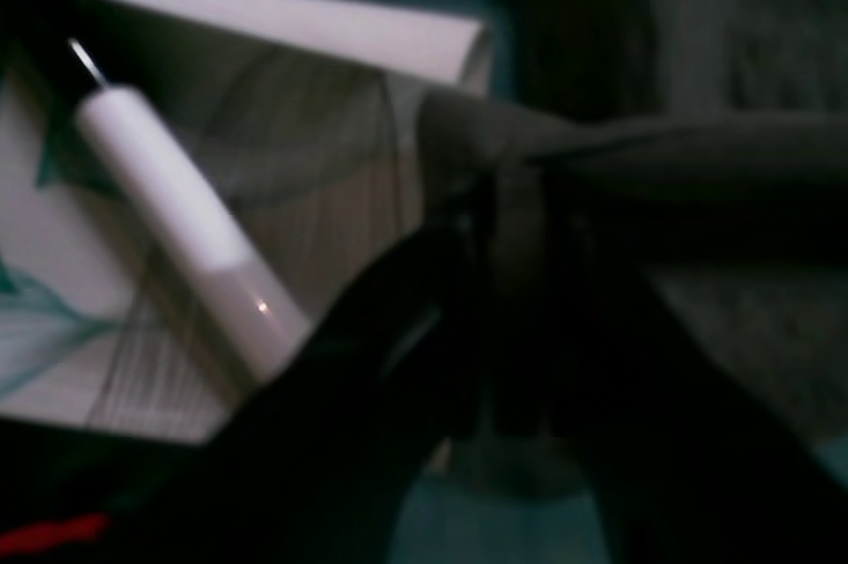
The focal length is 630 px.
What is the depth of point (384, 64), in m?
0.13
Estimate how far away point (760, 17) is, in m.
0.16
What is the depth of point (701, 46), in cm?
15.3
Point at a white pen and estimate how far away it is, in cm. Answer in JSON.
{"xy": [190, 217], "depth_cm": 15.0}
